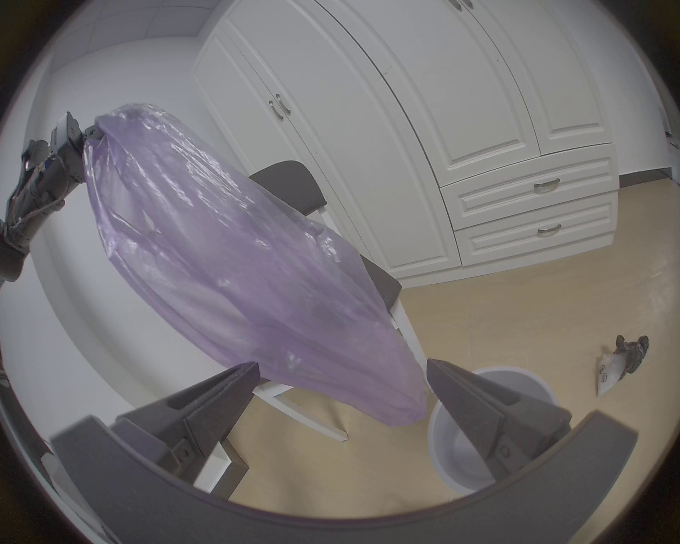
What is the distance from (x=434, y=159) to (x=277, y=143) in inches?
26.33

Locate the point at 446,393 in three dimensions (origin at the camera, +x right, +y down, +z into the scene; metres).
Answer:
(0.051, 0.058, 0.071)

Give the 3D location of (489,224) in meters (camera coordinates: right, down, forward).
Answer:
(0.573, -0.187, 0.570)

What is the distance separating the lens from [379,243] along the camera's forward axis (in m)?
0.846

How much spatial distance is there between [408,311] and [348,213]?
536 mm

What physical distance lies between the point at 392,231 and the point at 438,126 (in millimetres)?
449

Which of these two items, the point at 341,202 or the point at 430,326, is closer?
the point at 430,326

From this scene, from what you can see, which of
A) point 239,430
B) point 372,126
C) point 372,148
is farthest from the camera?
point 239,430

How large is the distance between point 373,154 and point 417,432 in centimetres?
92.5

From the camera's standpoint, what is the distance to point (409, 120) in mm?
484

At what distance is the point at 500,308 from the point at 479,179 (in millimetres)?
474

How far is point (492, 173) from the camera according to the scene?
1.516 ft

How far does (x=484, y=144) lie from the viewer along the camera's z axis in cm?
42.4

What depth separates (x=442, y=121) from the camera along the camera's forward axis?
0.442 metres

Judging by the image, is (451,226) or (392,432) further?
(451,226)

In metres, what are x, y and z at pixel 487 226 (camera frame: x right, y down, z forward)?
(0.569, -0.178, 0.583)

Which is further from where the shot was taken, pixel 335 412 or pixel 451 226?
pixel 451 226

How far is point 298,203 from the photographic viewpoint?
0.552 metres

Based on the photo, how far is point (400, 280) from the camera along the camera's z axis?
943 millimetres

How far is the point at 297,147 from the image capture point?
69.3cm

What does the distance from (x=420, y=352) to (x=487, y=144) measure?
0.671 m

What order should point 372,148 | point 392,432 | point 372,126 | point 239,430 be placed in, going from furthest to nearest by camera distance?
point 239,430 > point 372,148 > point 372,126 > point 392,432

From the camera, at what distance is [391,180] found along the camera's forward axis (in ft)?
2.105
